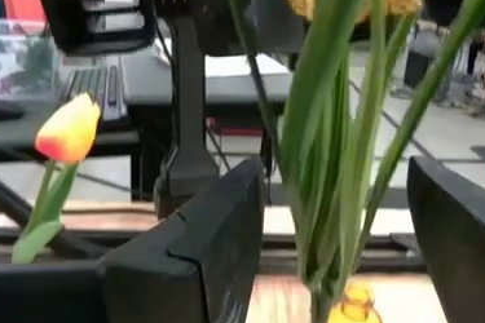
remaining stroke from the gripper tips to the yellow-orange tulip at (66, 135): 14 cm.
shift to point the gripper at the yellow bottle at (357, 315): Right by 4 cm, down by 27 cm.
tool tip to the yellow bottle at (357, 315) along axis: 20 cm.
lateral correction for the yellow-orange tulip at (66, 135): Left.
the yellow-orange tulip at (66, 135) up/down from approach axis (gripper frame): Down by 5 cm.
